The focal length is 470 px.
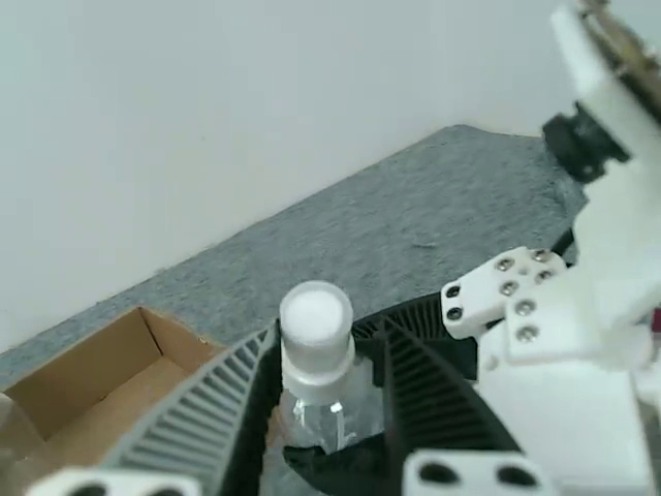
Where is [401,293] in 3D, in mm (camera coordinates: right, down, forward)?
(63, 39, 405)

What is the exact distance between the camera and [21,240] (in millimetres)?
422

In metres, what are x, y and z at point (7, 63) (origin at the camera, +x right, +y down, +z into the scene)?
(-0.263, -0.152, 0.379)

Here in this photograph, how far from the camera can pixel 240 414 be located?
3.51 inches

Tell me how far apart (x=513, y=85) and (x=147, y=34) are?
50.8 centimetres

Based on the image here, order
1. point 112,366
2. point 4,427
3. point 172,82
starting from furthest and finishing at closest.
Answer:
point 172,82
point 112,366
point 4,427

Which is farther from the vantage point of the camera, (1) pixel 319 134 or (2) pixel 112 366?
(1) pixel 319 134

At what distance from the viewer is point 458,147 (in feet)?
2.289

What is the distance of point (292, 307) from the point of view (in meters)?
0.124

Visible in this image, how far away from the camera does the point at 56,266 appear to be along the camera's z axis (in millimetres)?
447

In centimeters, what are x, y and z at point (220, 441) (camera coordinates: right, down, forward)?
(-1.9, 3.4, 8.2)

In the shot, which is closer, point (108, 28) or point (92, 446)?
point (92, 446)

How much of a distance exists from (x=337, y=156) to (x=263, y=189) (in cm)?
12.6

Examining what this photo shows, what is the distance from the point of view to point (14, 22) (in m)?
0.374

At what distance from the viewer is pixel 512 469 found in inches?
2.78

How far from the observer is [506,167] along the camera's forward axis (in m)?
0.602

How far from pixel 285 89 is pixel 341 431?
47.9 centimetres

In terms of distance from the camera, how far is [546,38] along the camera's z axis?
2.056 ft

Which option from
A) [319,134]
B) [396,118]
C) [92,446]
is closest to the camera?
[92,446]

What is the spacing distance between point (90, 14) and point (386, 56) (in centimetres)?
38.4

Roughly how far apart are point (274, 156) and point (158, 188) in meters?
0.150

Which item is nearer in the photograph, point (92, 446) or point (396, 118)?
point (92, 446)

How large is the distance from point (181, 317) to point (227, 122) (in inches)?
8.90
